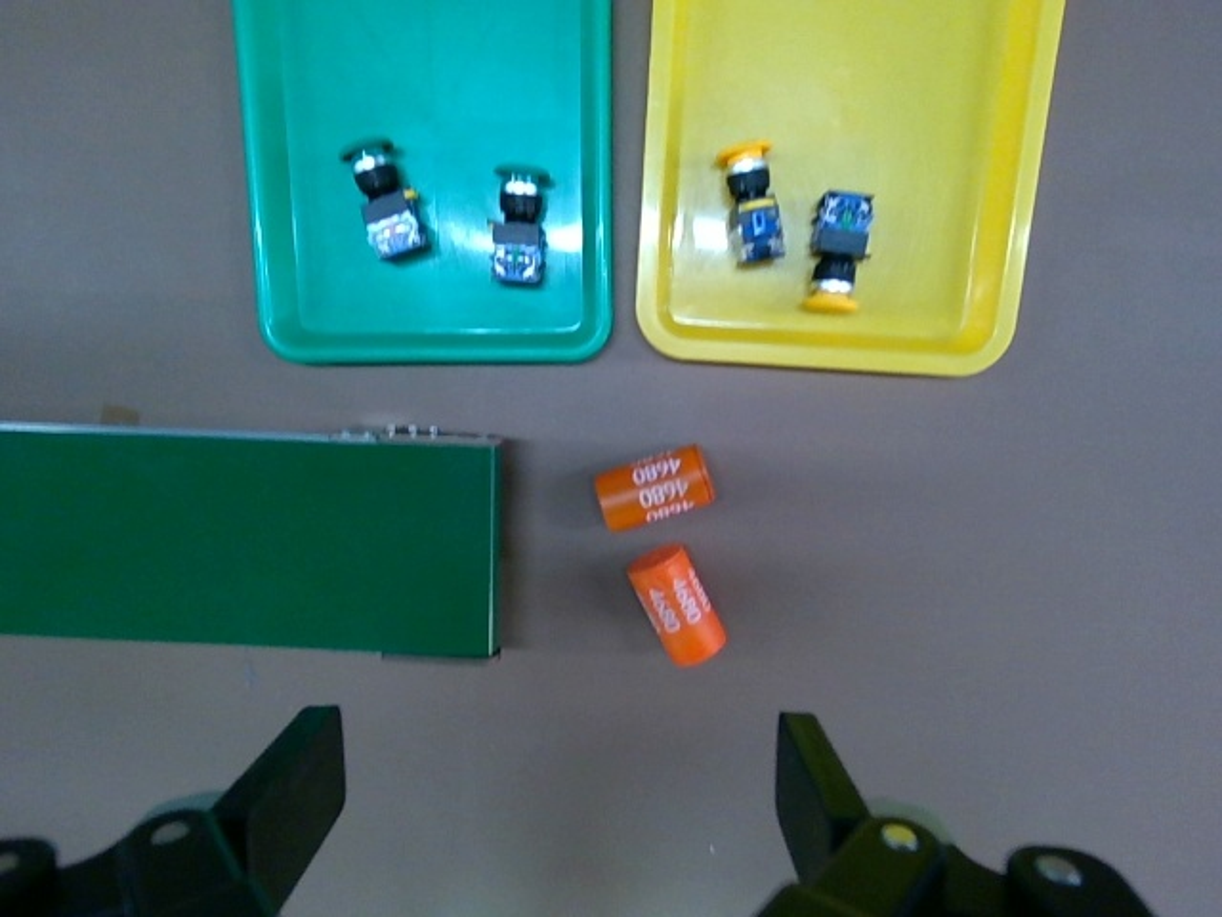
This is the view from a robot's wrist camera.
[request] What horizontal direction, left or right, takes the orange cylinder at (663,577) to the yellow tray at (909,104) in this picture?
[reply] Right.
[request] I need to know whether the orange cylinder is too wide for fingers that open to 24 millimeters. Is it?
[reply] Yes.
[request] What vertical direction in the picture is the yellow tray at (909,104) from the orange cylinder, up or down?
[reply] Up.
